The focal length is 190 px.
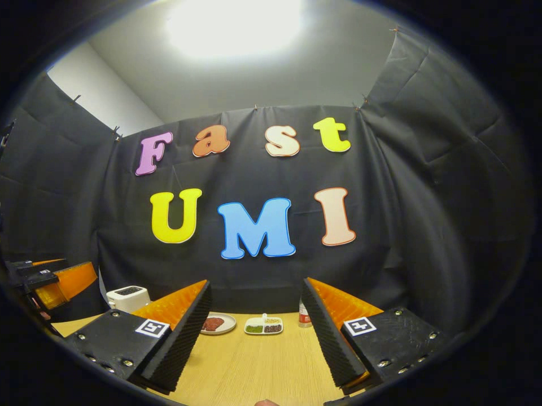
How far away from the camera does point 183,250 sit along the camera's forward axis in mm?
821

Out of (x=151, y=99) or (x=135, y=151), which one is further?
(x=151, y=99)

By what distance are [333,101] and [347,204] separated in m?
2.215

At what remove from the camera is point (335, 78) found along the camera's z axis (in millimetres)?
1685

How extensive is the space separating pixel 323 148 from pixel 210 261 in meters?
0.909

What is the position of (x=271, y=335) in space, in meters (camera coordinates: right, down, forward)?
(0.019, 0.591, 0.536)

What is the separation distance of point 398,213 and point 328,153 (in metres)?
0.520

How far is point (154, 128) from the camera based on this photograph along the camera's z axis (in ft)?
3.428

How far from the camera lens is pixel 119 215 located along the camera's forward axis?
84.0cm

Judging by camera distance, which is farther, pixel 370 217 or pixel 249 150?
pixel 249 150

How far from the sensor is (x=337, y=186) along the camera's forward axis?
87.6 cm

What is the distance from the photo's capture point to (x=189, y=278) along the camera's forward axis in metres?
0.782

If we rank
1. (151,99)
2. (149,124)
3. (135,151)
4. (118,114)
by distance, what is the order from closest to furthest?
(135,151) < (118,114) < (151,99) < (149,124)

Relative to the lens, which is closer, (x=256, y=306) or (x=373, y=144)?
(x=256, y=306)

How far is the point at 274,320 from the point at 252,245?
1.377ft

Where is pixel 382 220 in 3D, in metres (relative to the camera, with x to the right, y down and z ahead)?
(0.553, 0.094, 0.772)

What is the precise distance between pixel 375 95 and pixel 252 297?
1.431 m

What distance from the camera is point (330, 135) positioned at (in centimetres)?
96.1

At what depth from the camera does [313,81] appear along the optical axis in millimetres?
1810

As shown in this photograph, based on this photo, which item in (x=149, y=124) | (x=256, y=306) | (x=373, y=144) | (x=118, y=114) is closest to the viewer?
(x=256, y=306)

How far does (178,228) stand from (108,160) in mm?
906

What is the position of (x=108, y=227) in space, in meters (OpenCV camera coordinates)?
(-1.031, 0.173, 0.798)

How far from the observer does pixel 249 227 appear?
848 millimetres
